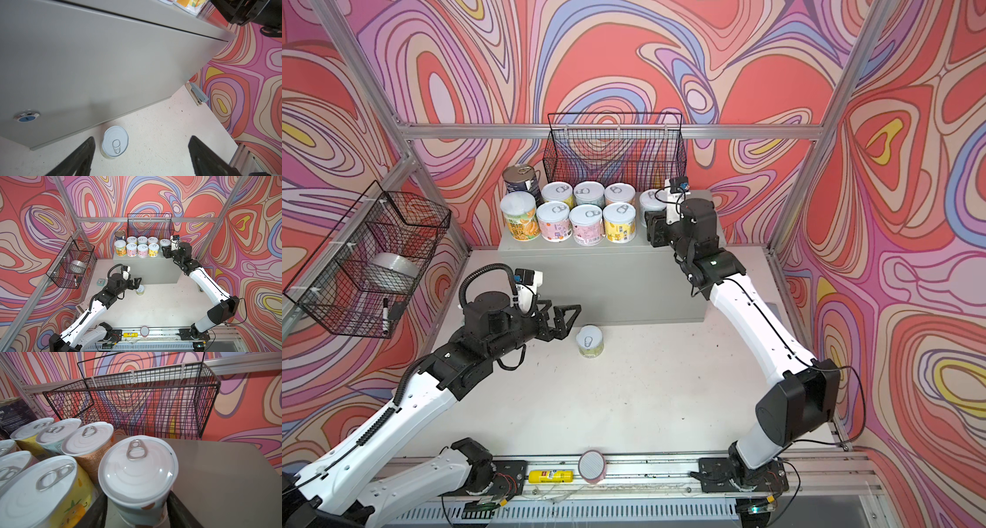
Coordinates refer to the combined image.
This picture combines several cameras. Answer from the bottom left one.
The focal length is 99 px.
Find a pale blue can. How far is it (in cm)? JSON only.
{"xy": [137, 471], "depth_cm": 7.8}
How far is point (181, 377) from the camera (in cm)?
25.4
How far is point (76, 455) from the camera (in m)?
0.118
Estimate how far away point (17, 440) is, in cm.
17.8
